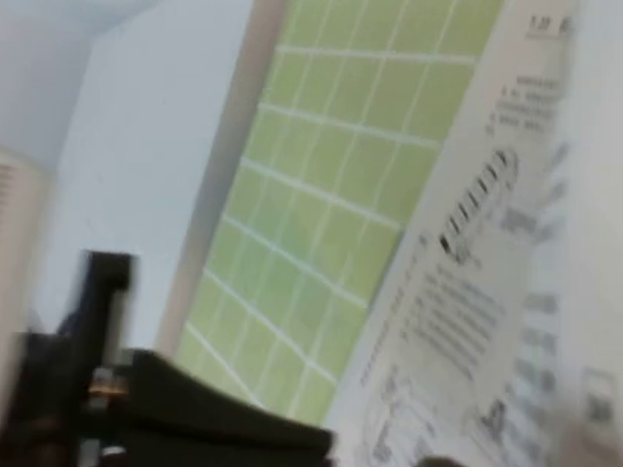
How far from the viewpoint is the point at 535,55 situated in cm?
35.3

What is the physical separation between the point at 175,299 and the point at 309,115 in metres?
0.218

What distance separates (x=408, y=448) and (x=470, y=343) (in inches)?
1.87

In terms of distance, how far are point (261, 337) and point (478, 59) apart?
0.197 metres

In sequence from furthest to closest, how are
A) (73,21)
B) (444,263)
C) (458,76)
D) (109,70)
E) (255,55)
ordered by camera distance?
(73,21) > (109,70) > (255,55) > (458,76) > (444,263)

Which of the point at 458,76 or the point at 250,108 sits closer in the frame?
the point at 458,76

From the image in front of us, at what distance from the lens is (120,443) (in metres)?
0.268

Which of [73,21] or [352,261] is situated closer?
[352,261]

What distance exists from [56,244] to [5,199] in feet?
2.818

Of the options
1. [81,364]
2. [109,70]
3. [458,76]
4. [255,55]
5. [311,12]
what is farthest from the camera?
[109,70]

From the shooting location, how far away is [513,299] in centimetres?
30.5

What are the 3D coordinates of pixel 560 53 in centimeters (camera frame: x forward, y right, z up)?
(34.0, 8.9, 6.4)

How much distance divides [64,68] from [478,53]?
1099mm

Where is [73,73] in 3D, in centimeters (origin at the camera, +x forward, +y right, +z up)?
(140.4, -36.2, 24.3)

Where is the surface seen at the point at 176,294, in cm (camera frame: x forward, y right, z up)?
(69.5, -10.3, -4.7)

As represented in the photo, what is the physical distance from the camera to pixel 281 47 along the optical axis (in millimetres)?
617

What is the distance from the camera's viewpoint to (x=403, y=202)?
0.423m

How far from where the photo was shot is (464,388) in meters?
0.311

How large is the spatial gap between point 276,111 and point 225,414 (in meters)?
0.333

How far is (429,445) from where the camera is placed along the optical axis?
32.0cm

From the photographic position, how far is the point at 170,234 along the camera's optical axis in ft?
2.382

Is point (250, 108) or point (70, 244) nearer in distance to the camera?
point (250, 108)

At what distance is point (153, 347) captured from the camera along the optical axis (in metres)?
0.692
